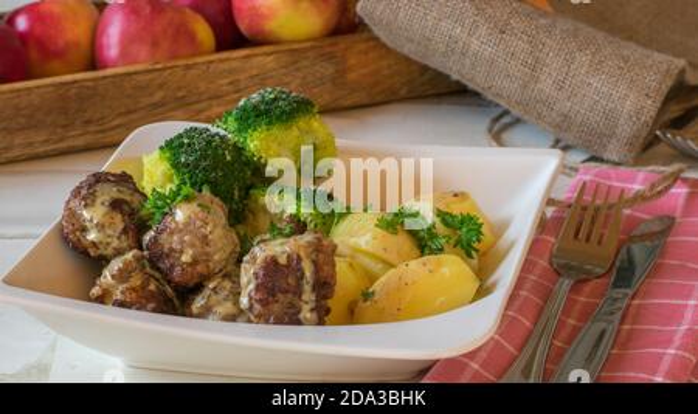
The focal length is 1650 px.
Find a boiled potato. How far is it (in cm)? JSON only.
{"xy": [419, 290], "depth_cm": 78.7}
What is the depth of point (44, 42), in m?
1.12
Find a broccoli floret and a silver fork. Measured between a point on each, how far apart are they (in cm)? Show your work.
Broccoli floret: at (278, 126), depth ≈ 89.2 cm
Silver fork: at (573, 267), depth ≈ 88.7 cm
Difference in the image plane ≈ 17.6 cm
Depth difference = 89.2 - 88.7 = 0.5 cm
Straight-line distance = √(difference in the image plane² + depth difference²) = √(17.6² + 0.5²) = 17.6 cm
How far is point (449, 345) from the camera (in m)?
0.73
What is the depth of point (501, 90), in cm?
112.7
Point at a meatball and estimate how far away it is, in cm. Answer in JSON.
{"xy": [193, 242], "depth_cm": 78.4}
